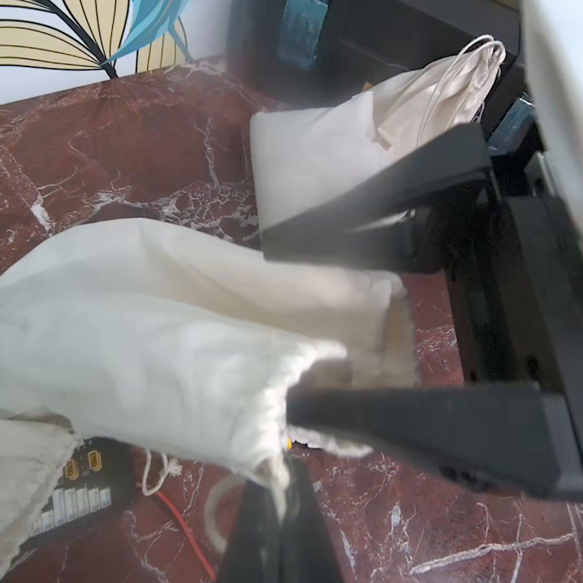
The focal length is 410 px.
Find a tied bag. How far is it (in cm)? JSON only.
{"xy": [323, 156], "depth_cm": 38.7}
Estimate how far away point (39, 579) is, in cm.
25.4
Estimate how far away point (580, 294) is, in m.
0.102
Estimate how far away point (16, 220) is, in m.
0.387
